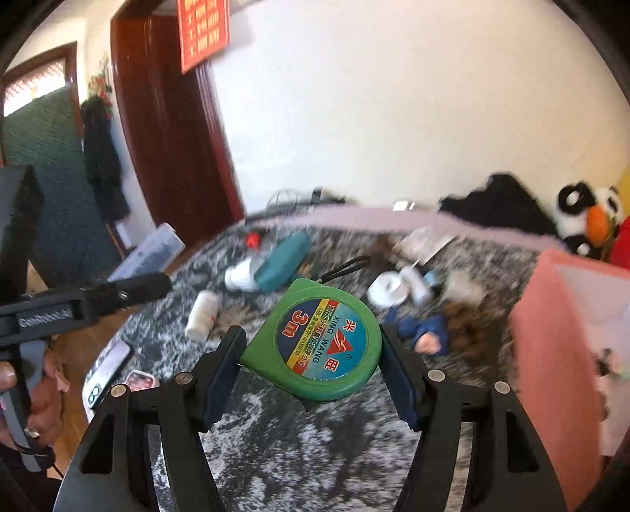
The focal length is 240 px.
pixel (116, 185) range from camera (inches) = 52.9
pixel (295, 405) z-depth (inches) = 10.0
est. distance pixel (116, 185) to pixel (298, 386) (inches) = 80.8
